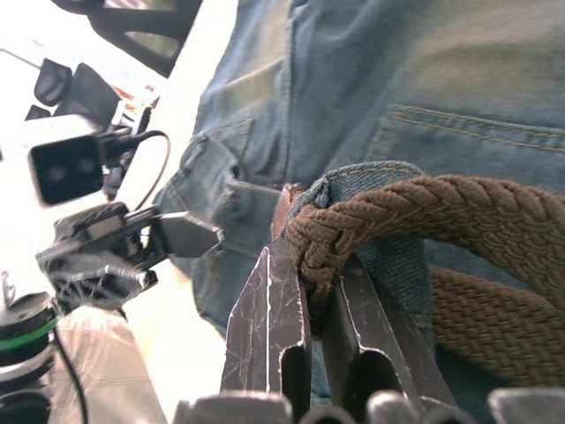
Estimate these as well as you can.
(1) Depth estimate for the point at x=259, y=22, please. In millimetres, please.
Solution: Looks like 399 millimeters.
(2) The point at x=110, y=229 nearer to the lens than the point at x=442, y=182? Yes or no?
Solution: no
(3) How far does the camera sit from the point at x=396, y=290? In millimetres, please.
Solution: Somewhere near 84 millimeters.
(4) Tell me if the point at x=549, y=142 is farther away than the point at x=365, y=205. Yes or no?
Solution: yes
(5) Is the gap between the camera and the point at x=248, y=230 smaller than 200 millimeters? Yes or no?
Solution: no
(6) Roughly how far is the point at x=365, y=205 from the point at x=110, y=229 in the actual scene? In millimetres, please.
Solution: Somewhere around 180 millimeters.
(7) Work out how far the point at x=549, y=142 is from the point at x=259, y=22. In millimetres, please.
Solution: It comes to 355 millimeters.
